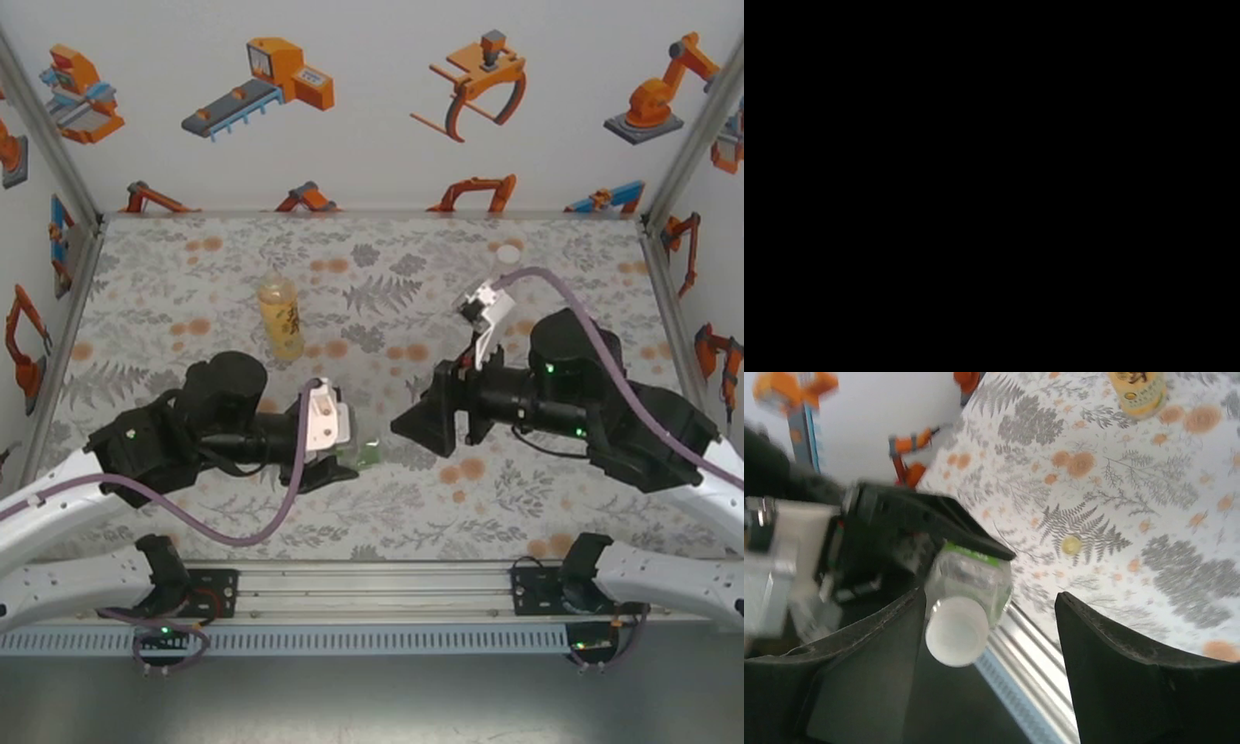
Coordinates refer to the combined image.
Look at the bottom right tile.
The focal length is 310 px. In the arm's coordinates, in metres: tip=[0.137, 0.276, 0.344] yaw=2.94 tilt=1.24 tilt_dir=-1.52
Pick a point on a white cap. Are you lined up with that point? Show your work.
White cap: at (957, 639)
Where the gripper would land if lowered straight down: (1142, 628)
Gap right in the image ≈ -0.021 m
Gap up in the image ≈ -0.021 m
Image right, in the arm's axes = (cos(yaw), sin(yaw)) = (cos(2.94), sin(2.94)) = (-0.980, 0.200)
Image up, in the arm's axes = (-sin(yaw), cos(yaw)) = (-0.200, -0.980)
Move = gap right × image right + gap up × image up = -0.021 × (-0.980, 0.200) + (-0.021) × (-0.200, -0.980) = (0.025, 0.016) m
Goal = tip + move = (0.137, 0.276) + (0.025, 0.016) = (0.162, 0.292) m
Length of the move = √(0.025² + 0.016²) = 0.030 m
Lined up (within 0.02 m)? 0.030 ≥ 0.02, so no
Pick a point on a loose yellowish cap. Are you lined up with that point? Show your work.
Loose yellowish cap: at (1071, 545)
Where the gripper would land if lowered straight down: (1142, 628)
Gap right in the image ≈ -0.087 m
Gap up in the image ≈ 0.133 m
Image right, in the arm's axes = (cos(yaw), sin(yaw)) = (cos(2.94), sin(2.94)) = (-0.980, 0.200)
Image up, in the arm's axes = (-sin(yaw), cos(yaw)) = (-0.200, -0.980)
Move = gap right × image right + gap up × image up = -0.087 × (-0.980, 0.200) + 0.133 × (-0.200, -0.980) = (0.059, -0.148) m
Goal = tip + move = (0.137, 0.276) + (0.059, -0.148) = (0.196, 0.128) m
Length of the move = √(0.059² + (-0.148)²) = 0.159 m
Lined up (within 0.02 m)? 0.159 ≥ 0.02, so no
